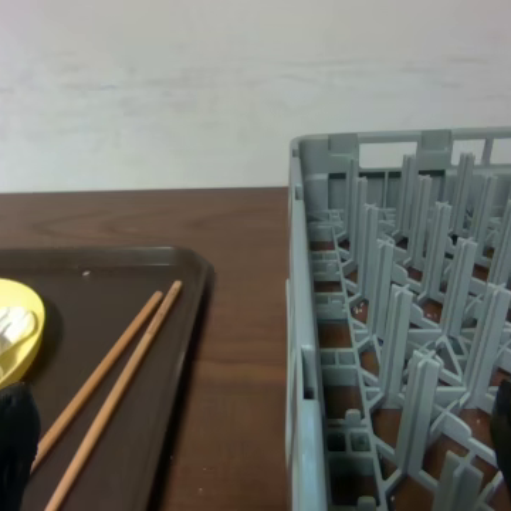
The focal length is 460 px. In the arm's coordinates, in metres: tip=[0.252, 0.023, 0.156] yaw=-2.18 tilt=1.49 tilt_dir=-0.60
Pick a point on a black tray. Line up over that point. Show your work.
Black tray: pixel (94, 284)
Going straight down, the gripper lands: below the picture
Error right in the picture ~ -0.165 m
Error up in the picture ~ 0.294 m
Picture right, in the arm's axes = (cos(yaw), sin(yaw)) = (cos(-2.18), sin(-2.18)) = (-0.572, -0.820)
Picture up, in the arm's axes = (-sin(yaw), cos(yaw)) = (0.820, -0.572)
Move = error right * picture right + error up * picture up = -0.165 * (-0.572, -0.820) + 0.294 * (0.820, -0.572) = (0.335, -0.033) m
Goal = tip + move = (0.252, 0.023) + (0.335, -0.033) = (0.587, -0.010) m
Length of the move = sqrt(0.335**2 + (-0.033)**2) = 0.337 m
Already lined up (within 0.02 m)? 0.337 >= 0.02, so no
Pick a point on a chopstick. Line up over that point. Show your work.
Chopstick: pixel (132, 366)
Going straight down, the gripper lands: below the picture
Error right in the picture ~ -0.101 m
Error up in the picture ~ 0.182 m
Picture right, in the arm's axes = (cos(yaw), sin(yaw)) = (cos(-2.18), sin(-2.18)) = (-0.572, -0.820)
Picture up, in the arm's axes = (-sin(yaw), cos(yaw)) = (0.820, -0.572)
Move = error right * picture right + error up * picture up = -0.101 * (-0.572, -0.820) + 0.182 * (0.820, -0.572) = (0.207, -0.021) m
Goal = tip + move = (0.252, 0.023) + (0.207, -0.021) = (0.459, 0.002) m
Length of the move = sqrt(0.207**2 + (-0.021)**2) = 0.208 m
Already lined up (within 0.02 m)? 0.208 >= 0.02, so no
